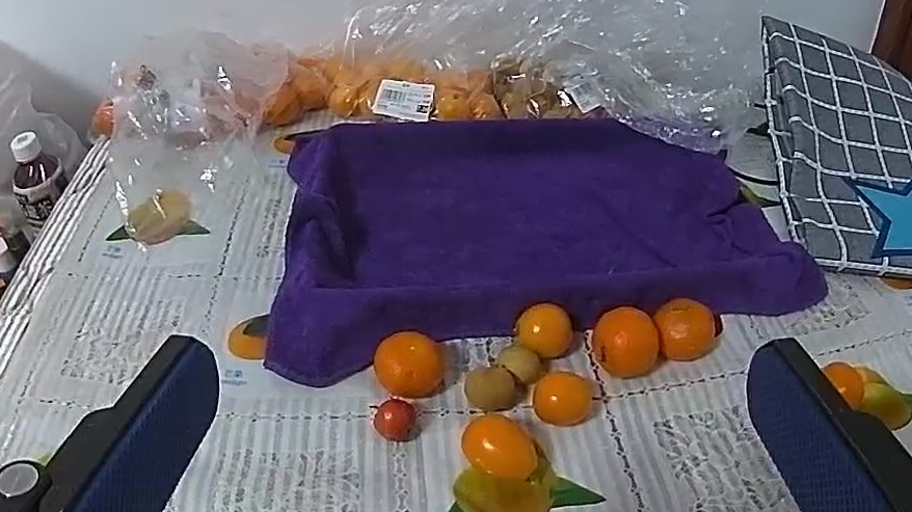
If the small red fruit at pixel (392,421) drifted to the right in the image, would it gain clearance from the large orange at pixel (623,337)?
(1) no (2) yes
1
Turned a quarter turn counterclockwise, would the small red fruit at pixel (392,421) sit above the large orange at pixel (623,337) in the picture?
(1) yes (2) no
2
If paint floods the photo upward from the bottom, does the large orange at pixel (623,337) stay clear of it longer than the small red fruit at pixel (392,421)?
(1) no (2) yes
2
